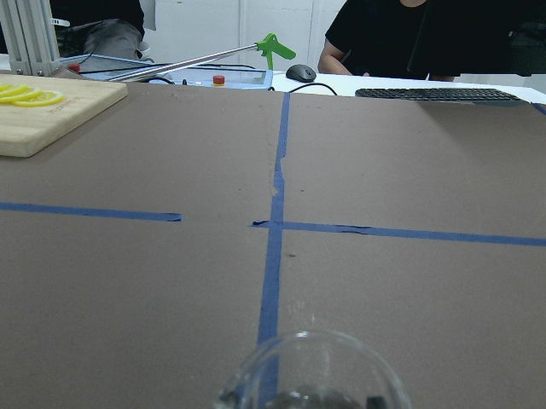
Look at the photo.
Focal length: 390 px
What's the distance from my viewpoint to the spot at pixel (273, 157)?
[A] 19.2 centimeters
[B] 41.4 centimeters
[B]
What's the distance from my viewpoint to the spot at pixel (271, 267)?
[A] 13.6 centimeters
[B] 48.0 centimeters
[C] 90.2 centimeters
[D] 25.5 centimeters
[D]
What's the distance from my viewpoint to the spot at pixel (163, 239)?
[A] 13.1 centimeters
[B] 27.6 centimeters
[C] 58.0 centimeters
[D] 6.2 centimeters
[B]
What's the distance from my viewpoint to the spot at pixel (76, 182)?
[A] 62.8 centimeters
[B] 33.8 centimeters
[B]
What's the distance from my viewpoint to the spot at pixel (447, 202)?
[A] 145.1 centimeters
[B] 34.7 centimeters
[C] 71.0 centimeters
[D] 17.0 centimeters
[B]
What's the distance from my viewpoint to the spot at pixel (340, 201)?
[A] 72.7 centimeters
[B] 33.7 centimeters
[B]
